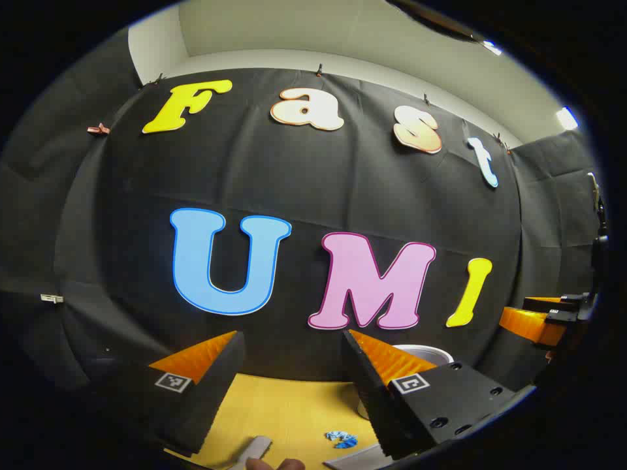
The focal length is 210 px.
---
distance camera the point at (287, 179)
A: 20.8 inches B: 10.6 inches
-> A: 20.8 inches
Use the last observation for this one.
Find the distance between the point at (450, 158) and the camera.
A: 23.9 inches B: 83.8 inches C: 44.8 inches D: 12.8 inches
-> A: 23.9 inches
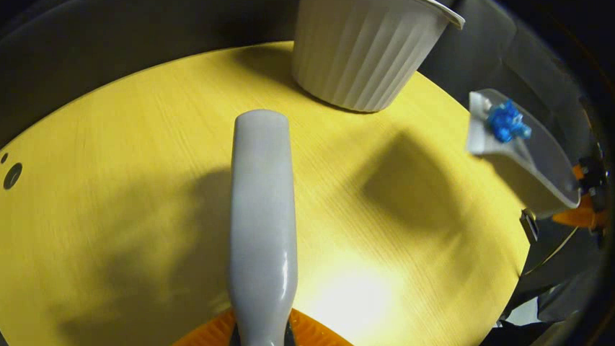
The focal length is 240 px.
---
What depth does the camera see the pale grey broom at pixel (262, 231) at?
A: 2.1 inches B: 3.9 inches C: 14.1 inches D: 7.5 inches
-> B: 3.9 inches
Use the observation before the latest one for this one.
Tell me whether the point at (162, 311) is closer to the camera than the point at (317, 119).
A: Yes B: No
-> A: Yes
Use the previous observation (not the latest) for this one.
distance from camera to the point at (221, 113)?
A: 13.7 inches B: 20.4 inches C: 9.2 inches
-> B: 20.4 inches
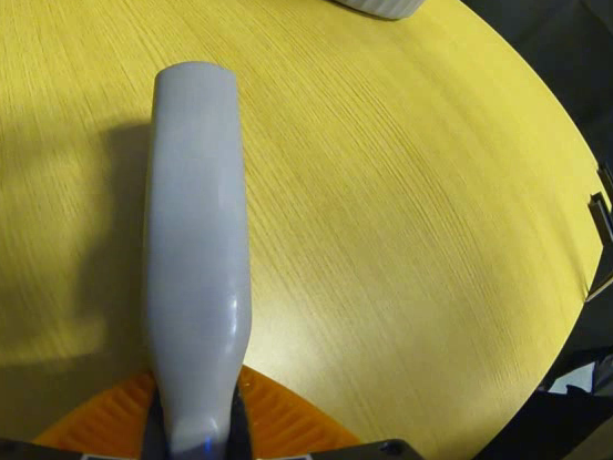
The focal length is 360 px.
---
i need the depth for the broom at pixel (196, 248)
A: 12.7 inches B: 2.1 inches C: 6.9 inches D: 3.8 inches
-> D: 3.8 inches
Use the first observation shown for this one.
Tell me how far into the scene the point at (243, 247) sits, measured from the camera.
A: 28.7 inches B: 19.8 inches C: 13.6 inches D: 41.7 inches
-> B: 19.8 inches
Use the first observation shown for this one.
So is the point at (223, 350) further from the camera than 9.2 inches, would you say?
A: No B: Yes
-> A: No
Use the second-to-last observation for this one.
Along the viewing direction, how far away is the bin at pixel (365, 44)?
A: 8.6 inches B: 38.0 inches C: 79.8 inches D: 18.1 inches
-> A: 8.6 inches
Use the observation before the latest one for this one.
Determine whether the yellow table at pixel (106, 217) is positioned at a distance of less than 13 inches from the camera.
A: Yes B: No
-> A: Yes
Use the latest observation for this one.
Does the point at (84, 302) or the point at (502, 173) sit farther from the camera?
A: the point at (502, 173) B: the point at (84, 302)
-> A: the point at (502, 173)
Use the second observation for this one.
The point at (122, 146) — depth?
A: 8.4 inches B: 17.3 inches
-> A: 8.4 inches
